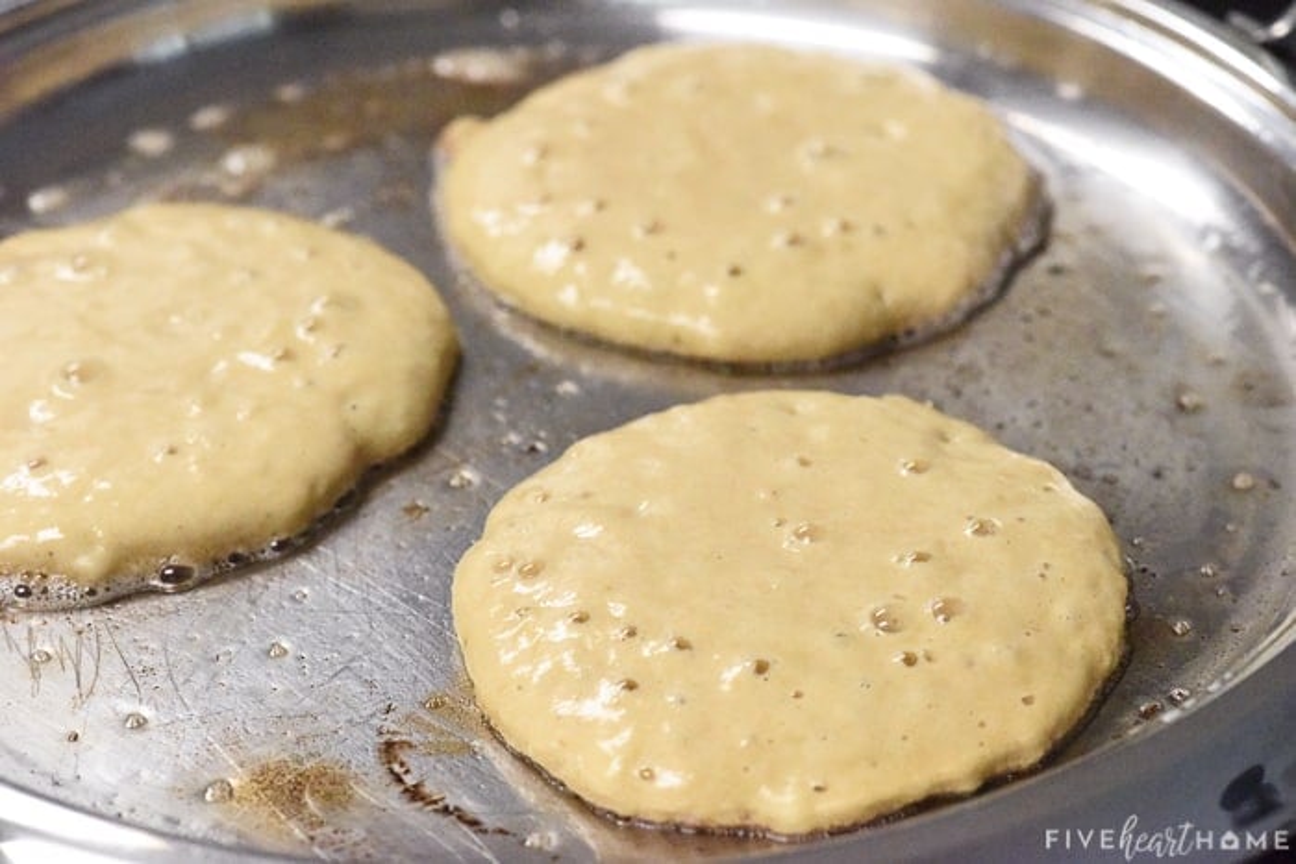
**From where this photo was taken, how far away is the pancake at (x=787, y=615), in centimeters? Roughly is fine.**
Approx. 39 cm

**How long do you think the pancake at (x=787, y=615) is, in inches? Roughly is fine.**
Approx. 4 in

